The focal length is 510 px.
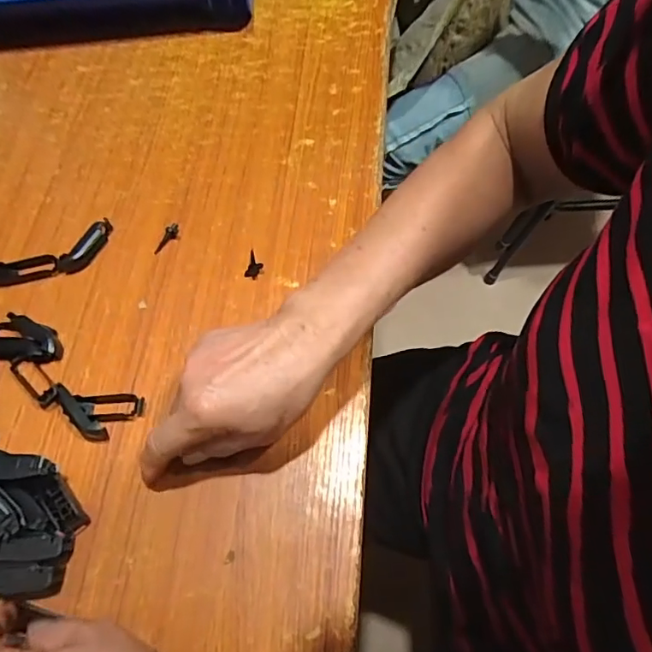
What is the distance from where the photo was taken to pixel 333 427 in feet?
1.210

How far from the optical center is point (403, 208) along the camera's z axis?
1.160 feet

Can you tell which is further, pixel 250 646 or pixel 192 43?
pixel 192 43

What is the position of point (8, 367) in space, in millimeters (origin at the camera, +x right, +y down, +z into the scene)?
(-250, 33, 399)

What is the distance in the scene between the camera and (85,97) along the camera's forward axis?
0.536 metres

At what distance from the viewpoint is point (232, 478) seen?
13.95 inches

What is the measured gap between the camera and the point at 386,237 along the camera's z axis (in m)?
0.344

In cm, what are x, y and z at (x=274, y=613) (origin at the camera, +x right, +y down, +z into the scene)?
(-3.3, 18.3, 31.5)

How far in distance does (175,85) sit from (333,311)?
1.176 feet

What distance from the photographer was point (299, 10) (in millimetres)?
579

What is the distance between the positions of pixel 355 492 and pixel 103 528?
0.175 meters

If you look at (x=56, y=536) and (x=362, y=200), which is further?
(x=362, y=200)

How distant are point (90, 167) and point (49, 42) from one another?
0.209m

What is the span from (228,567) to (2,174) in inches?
16.66

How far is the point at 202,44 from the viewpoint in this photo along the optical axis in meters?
0.557

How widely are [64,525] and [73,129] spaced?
38.0 cm

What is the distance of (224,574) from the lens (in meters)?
0.326

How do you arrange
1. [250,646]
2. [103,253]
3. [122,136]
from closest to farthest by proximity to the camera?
[250,646]
[103,253]
[122,136]

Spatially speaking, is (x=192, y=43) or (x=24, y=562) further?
(x=192, y=43)

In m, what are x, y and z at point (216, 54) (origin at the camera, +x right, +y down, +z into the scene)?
(-0.116, -0.286, 0.555)

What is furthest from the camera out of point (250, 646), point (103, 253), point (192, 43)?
point (192, 43)

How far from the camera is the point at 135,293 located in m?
0.428

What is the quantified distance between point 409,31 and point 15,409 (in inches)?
28.66
